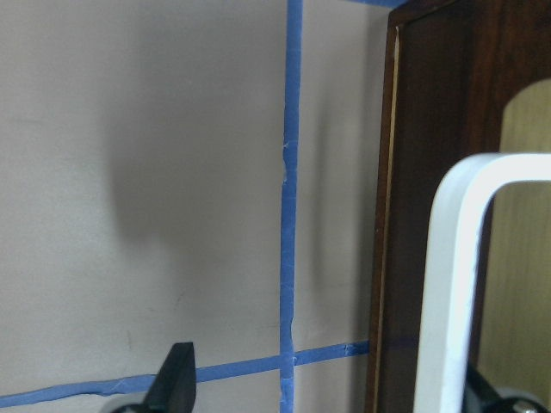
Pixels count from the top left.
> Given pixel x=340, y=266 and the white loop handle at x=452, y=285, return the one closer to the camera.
The white loop handle at x=452, y=285.
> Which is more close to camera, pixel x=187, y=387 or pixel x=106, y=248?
Pixel x=187, y=387.
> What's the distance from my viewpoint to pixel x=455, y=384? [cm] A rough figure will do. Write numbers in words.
Twelve centimetres.
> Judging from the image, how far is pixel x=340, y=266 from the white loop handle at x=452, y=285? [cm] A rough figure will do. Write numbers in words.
Fourteen centimetres.
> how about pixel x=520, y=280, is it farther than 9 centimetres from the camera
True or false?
True.
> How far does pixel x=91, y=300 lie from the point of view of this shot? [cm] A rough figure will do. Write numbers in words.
Twenty-three centimetres.
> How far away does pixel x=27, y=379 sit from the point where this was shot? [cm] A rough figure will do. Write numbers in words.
Twenty-three centimetres.
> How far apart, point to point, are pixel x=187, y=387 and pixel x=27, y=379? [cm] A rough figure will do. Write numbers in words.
Fifteen centimetres.
